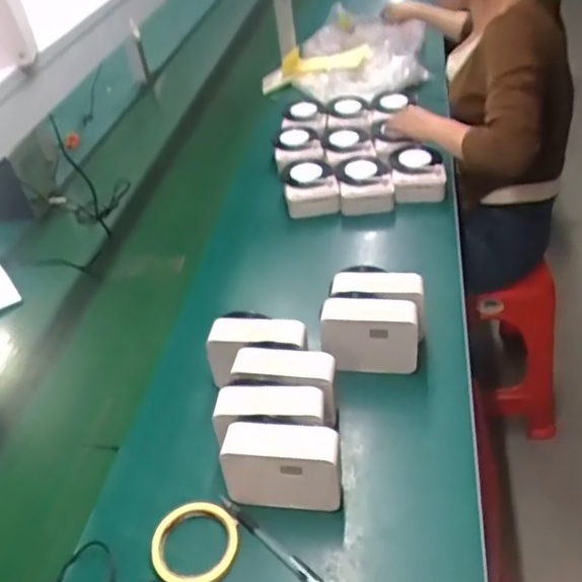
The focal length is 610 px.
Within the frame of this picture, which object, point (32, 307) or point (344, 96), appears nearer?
point (32, 307)

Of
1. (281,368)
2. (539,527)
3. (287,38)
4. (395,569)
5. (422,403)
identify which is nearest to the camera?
(395,569)

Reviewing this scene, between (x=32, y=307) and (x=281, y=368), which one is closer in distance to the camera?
(x=281, y=368)

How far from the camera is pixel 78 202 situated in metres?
1.272

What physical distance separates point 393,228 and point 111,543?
729mm

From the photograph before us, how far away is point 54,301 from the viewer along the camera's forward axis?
1.080 m

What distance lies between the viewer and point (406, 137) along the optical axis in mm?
1186

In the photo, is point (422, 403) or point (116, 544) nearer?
point (116, 544)

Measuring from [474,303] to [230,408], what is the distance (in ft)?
2.527

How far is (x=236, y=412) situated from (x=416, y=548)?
24.5cm

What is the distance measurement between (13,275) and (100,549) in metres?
0.599

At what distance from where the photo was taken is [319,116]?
4.296 feet

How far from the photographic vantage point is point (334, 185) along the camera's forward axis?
1116 mm

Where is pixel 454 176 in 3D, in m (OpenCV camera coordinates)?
(0.303, -0.211, 1.123)

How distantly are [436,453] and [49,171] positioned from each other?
96.3cm

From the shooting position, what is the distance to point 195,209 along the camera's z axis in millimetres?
1288

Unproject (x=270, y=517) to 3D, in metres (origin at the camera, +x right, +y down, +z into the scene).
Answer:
(-0.023, 0.256, 0.686)

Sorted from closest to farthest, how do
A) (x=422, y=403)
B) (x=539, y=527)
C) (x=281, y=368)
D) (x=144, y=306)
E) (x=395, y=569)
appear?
(x=395, y=569)
(x=281, y=368)
(x=422, y=403)
(x=144, y=306)
(x=539, y=527)

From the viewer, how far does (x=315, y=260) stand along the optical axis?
1.237 m

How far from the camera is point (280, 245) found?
4.084ft

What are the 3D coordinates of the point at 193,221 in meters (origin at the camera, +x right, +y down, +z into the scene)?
(-0.210, -0.149, 1.301)

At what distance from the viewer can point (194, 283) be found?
1391 millimetres

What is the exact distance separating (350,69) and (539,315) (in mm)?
756
